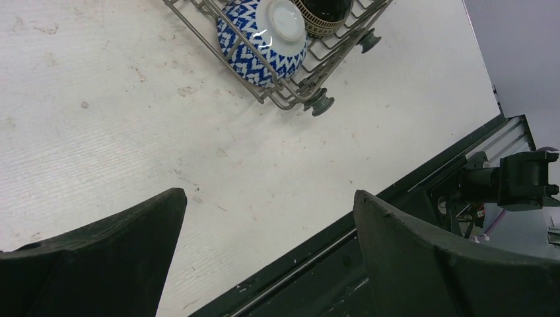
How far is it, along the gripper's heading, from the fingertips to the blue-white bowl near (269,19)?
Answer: approximately 0.228m
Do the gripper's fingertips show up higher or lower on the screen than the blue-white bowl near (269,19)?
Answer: lower
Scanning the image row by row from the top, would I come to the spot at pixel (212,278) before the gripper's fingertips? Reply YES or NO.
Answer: NO
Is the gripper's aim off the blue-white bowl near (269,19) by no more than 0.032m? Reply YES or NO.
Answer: YES
